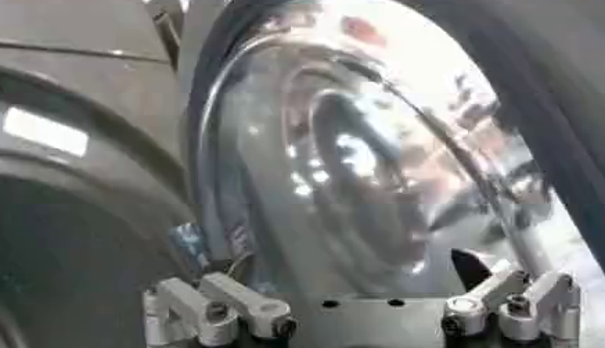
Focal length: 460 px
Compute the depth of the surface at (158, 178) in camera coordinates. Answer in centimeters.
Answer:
About 52.9 cm from the camera.
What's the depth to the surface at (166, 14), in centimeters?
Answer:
75.1 cm from the camera.
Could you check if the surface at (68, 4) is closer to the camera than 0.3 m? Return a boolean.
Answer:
false
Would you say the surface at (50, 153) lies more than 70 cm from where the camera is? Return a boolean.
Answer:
false
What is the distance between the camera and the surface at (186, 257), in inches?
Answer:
Maybe 20.7 in.
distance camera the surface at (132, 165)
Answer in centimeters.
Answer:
50.9 cm from the camera.
